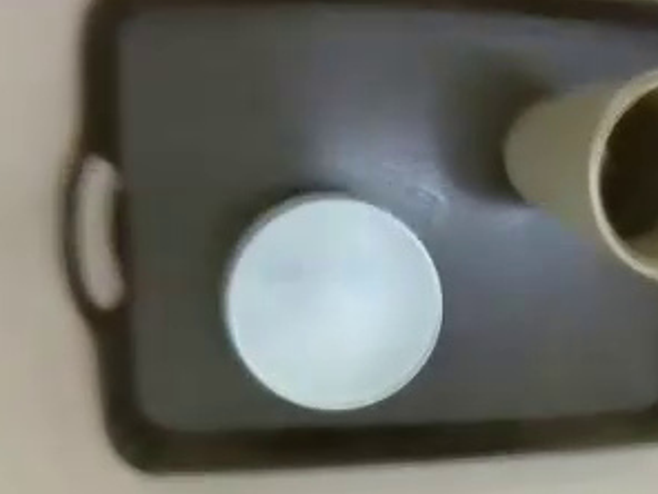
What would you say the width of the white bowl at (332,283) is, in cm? about 11.6 centimeters
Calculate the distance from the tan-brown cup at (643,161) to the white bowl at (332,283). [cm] about 18.3 centimeters
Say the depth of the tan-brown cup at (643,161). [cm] about 43.1 centimeters
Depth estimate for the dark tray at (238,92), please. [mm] about 439 millimeters
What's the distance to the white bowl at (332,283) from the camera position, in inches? about 17.0 inches
